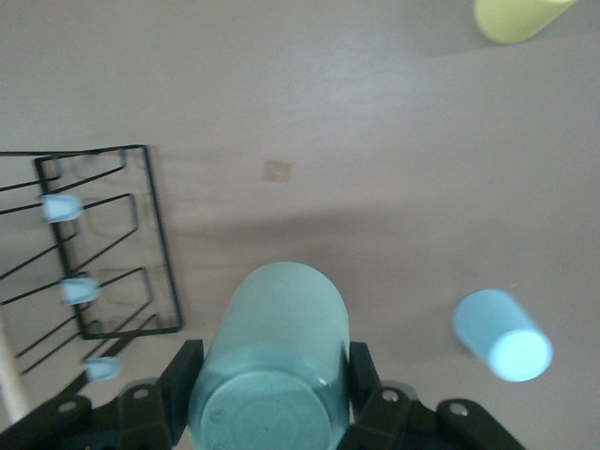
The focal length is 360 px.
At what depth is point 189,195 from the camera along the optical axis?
1.367ft

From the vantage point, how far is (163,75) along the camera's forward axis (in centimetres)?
39.0

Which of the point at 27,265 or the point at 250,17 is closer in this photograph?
the point at 250,17

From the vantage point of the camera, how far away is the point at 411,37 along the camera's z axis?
0.369 metres

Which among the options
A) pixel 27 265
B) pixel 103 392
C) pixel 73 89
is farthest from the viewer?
pixel 103 392

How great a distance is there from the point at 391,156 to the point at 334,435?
32.2cm

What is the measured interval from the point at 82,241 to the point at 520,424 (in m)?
0.591

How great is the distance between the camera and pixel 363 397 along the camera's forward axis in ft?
0.388

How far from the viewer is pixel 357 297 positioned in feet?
1.416

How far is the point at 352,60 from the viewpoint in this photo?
1.237 ft

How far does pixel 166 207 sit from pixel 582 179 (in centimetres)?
46.4

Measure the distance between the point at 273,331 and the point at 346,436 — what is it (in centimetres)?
5.1

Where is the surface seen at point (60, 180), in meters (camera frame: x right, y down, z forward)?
(-0.283, -0.054, 0.421)

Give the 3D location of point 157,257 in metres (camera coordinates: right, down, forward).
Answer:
(-0.175, 0.037, 0.435)

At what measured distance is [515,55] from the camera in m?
0.368

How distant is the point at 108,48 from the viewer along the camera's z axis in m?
0.387

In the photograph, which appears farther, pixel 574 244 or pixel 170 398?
pixel 574 244
